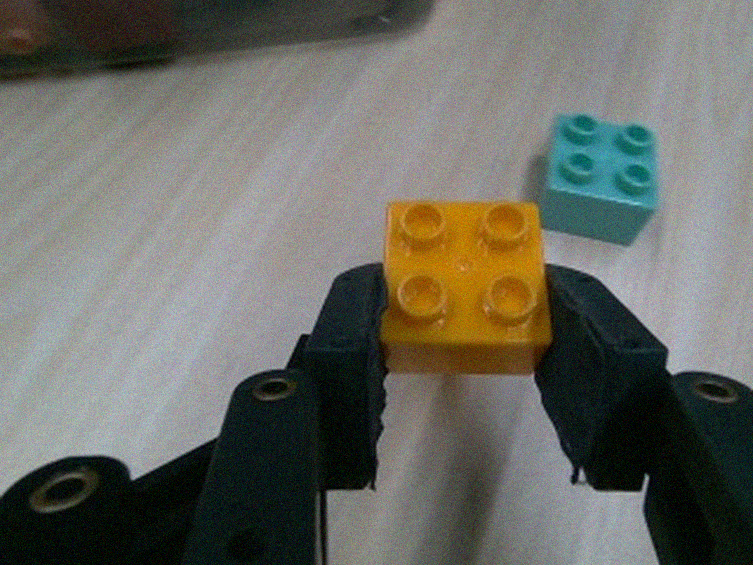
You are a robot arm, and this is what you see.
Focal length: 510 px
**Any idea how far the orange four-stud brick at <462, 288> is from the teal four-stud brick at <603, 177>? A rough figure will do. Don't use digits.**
eight centimetres

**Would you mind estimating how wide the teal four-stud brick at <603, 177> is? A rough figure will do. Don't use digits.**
three centimetres

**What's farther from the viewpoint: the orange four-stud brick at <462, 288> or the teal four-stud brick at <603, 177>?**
the teal four-stud brick

